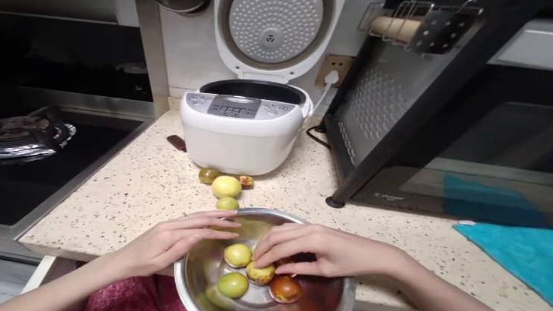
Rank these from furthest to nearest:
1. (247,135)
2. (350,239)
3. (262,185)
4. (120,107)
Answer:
(120,107), (262,185), (247,135), (350,239)

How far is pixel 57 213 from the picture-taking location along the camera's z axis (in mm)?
301

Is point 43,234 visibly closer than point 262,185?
Yes

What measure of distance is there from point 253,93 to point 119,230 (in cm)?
42.5

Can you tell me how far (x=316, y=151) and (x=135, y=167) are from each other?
43.4 cm

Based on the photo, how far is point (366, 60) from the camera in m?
0.597

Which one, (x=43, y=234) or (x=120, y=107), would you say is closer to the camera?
(x=43, y=234)

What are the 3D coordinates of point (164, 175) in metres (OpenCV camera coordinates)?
(-0.222, 0.049, 0.435)

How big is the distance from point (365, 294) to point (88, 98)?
98.0 centimetres

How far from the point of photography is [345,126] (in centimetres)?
61.1

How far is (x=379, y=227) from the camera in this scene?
427mm

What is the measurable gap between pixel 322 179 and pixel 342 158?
0.221 feet

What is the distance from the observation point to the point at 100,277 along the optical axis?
0.206 m

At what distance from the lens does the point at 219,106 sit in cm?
37.4

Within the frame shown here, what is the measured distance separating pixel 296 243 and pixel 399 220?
0.962 ft

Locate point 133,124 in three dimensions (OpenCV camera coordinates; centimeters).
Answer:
(-51.5, -15.4, 80.3)

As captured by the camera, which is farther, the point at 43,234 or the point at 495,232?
the point at 495,232

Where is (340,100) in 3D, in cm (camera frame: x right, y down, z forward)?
(15.1, -17.7, 67.6)

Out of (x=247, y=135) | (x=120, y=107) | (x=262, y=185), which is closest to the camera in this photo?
(x=247, y=135)

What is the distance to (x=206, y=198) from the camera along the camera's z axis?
0.398m

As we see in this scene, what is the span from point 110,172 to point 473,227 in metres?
0.685

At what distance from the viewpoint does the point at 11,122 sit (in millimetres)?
451

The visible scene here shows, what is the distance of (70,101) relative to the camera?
0.698m
